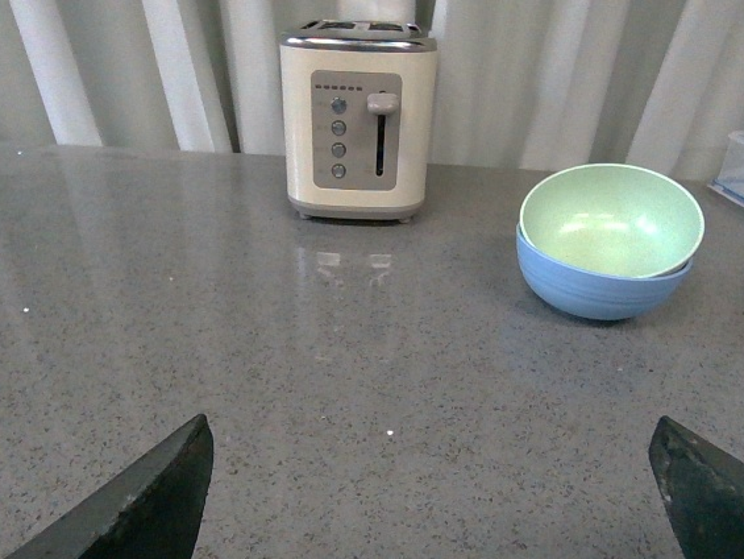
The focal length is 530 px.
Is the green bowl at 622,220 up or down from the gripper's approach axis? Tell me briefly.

It's down.

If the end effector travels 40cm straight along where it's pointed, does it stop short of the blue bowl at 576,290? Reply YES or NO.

NO

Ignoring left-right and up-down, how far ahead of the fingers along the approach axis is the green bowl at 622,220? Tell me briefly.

It's 35.4cm.

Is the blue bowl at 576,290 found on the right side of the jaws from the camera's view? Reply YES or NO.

YES

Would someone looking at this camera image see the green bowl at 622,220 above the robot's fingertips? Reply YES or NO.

YES.

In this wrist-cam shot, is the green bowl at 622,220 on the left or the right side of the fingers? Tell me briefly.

From what I can see, right.

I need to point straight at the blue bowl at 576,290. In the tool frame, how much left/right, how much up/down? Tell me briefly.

Shift 13.5cm to the right and 9.9cm down.

